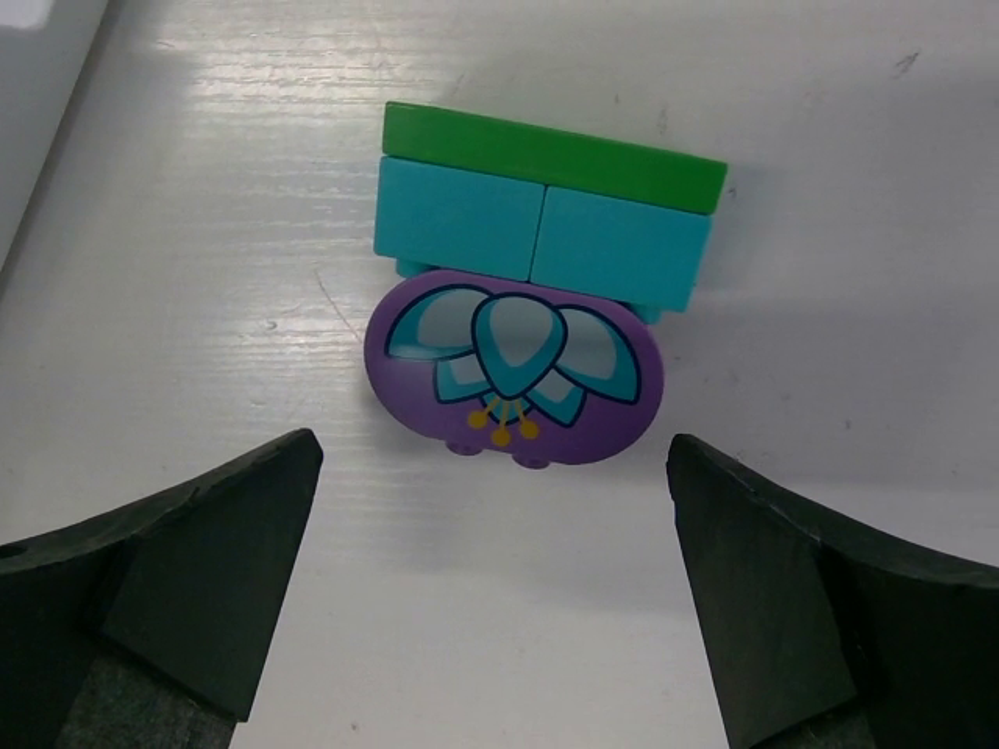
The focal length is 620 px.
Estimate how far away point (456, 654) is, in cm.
20.0
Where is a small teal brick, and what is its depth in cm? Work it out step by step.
Pixel: (459, 219)
Opposite edges: (377, 212), (534, 239)
Span in pixels = √((534 − 377)² + (239 − 212)²) = 159 px
Physical span ≈ 3.1 cm
Distance = focal length × physical span / span in pixels = 620 × 3.1 / 159 = 12.1 cm
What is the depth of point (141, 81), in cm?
14.3
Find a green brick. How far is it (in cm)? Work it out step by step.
Pixel: (422, 133)
Opposite edges: (384, 126), (721, 189)
Span in pixels = √((721 − 384)² + (189 − 126)²) = 343 px
Physical span ≈ 6.4 cm
Distance = focal length × physical span / span in pixels = 620 × 6.4 / 343 = 11.6 cm
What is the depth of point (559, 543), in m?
0.18
